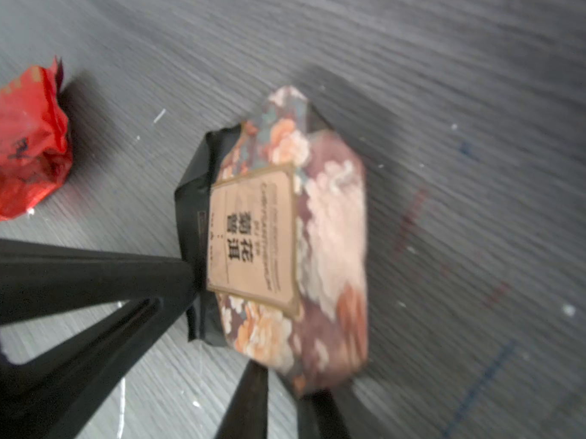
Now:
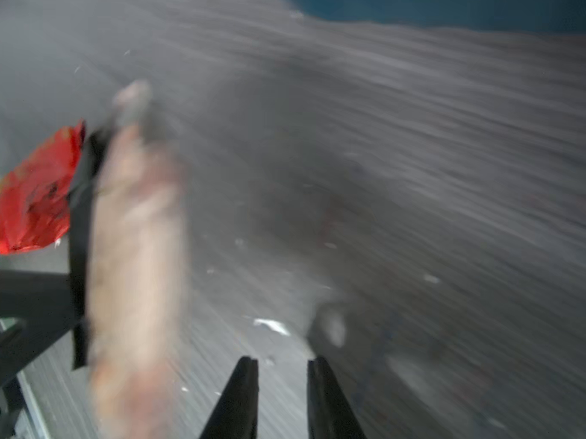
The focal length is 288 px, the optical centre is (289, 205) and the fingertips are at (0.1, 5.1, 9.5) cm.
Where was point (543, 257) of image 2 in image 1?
out of view
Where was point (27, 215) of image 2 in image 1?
out of view
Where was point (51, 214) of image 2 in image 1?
[19, 178]
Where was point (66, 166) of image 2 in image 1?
[38, 118]
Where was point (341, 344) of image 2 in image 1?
[421, 380]
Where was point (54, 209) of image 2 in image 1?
[23, 173]
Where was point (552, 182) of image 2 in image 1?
out of view
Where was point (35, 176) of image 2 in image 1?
out of view
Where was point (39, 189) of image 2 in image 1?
[4, 145]
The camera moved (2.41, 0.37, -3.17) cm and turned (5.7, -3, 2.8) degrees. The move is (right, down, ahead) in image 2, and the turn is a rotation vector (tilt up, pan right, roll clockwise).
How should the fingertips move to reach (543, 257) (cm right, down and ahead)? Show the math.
Match in image 1: out of view, so can't triangulate
Depth by eye ~ 7.9 cm
Right of the camera = (x - centre x) * depth / focal length = (543 - 289) * 7.9 / 288 = 7.0 cm
Down from the camera = (y - centre y) * depth / focal length = (257 - 205) * 7.9 / 288 = 1.4 cm
From the fingertips = (right, down, depth) - fingertips = (7.0, 1.4, 7.9) - (0.1, 5.1, 9.5) = (6.9, -3.7, -1.6) cm
If I closed now, would that point be between the fingertips? no
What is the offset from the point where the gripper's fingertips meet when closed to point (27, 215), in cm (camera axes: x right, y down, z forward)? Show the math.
Match in image 1: out of view, so can't triangulate
Depth by eye ~ 18.8 cm
Right of the camera = (x - centre x) * depth / focal length = (27 - 289) * 18.8 / 288 = -17.1 cm
Down from the camera = (y - centre y) * depth / focal length = (215 - 205) * 18.8 / 288 = 0.7 cm
From the fingertips = (right, down, depth) - fingertips = (-17.1, 0.7, 18.8) - (0.1, 5.1, 9.5) = (-17.2, -4.4, 9.3) cm
If I closed now, would that point be between the fingertips? no
